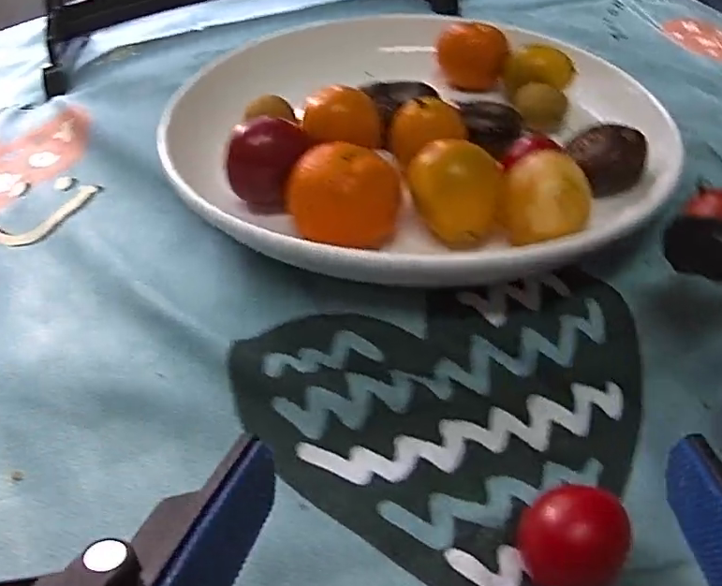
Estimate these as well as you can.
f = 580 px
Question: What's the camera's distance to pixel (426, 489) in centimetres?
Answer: 16.5

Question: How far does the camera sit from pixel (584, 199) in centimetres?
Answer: 20.3

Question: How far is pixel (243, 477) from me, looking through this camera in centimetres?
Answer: 9.9

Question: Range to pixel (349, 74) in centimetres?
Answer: 35.1

